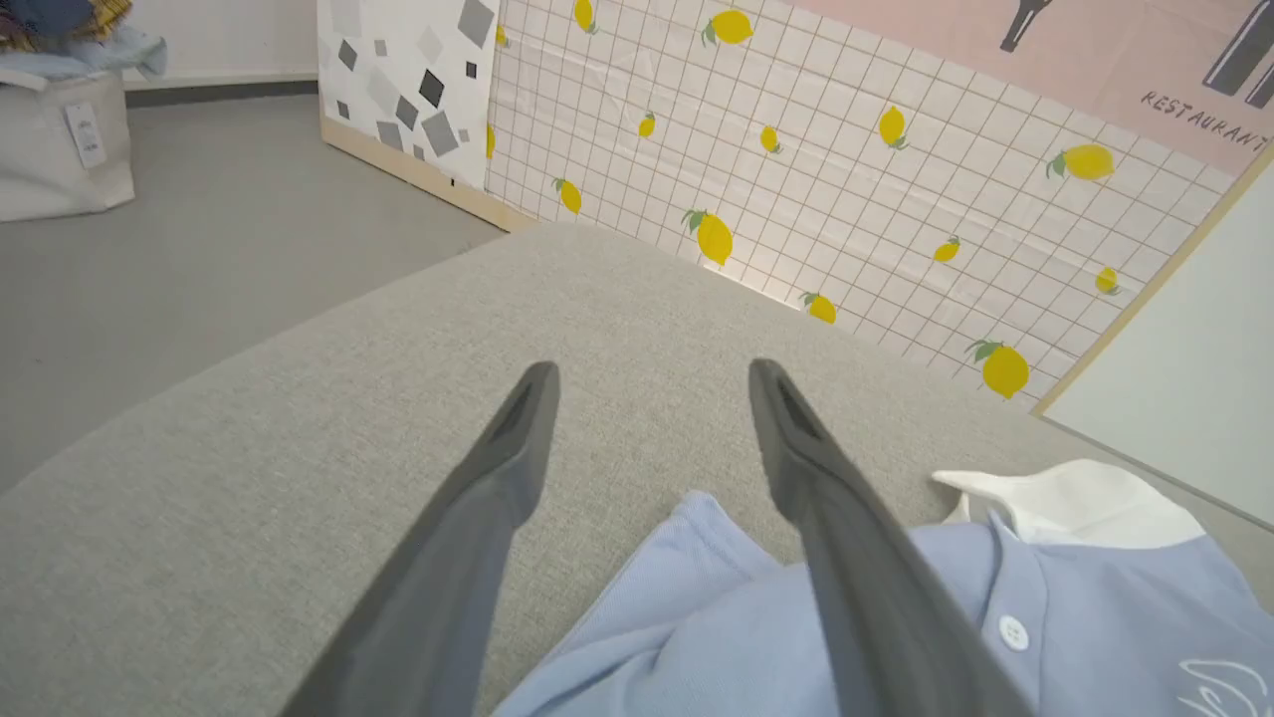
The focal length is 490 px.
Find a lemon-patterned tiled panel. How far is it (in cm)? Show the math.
Position in the image: (846, 150)
Edges: (501, 47), (1140, 291)
Size in pixels = √((1140 - 501)² + (291 - 47)²) = 684 px
Real size ≈ 120.9 cm
Depth = focal length · real size / size in pixels = 490 · 120.9 / 684 = 86.6 cm
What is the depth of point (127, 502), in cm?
19.6
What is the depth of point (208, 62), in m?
1.303
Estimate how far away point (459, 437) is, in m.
0.249
